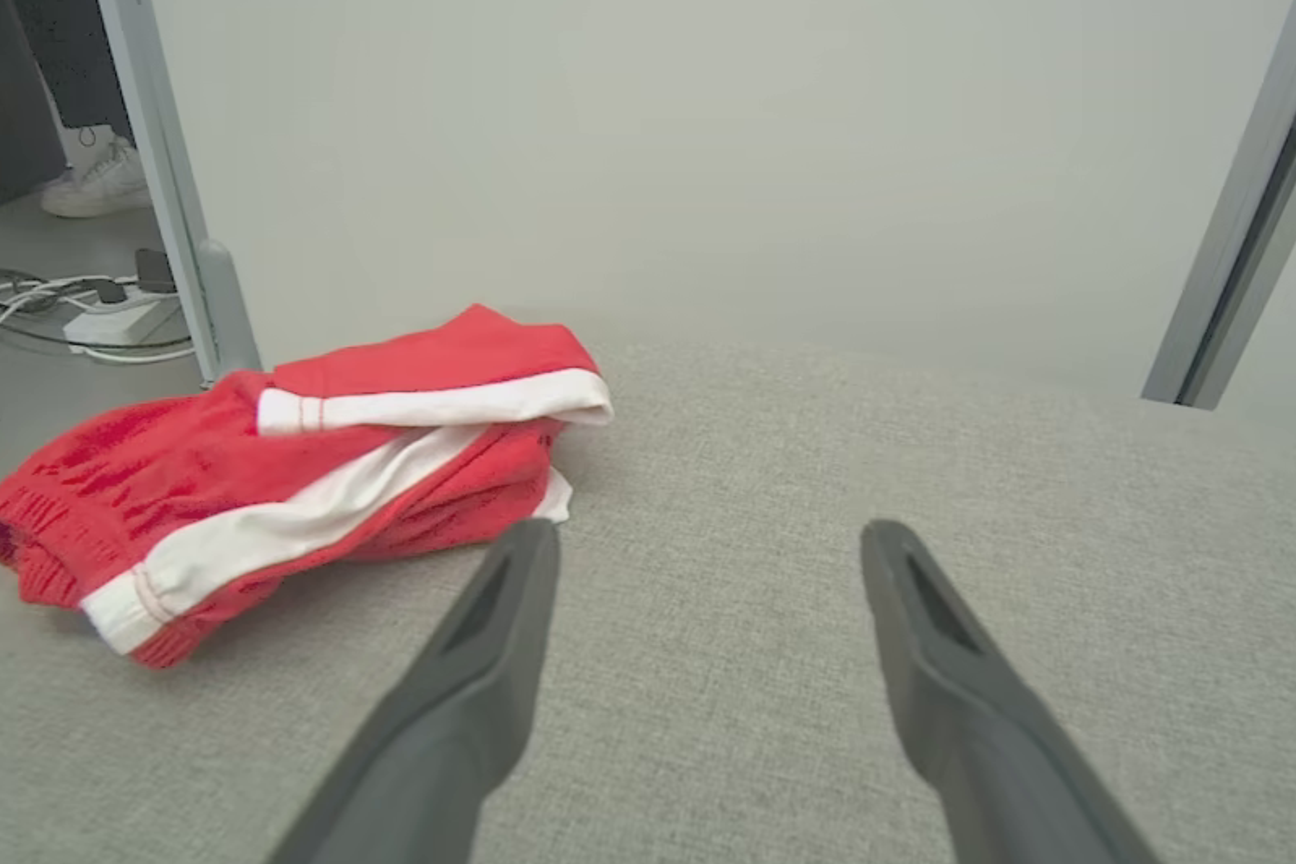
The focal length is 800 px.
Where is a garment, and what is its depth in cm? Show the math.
Position in the image: (274, 480)
Opposite edges: (18, 583), (597, 369)
Size in pixels = sqrt((597 - 18)^2 + (583 - 369)^2) = 617 px
Actual size ≈ 18.6 cm
Distance from the camera = focal length * actual size / size in pixels = 800 * 18.6 / 617 = 24.1 cm
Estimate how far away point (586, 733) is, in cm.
21.4
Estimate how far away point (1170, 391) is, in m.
0.689
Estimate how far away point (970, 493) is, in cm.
31.4
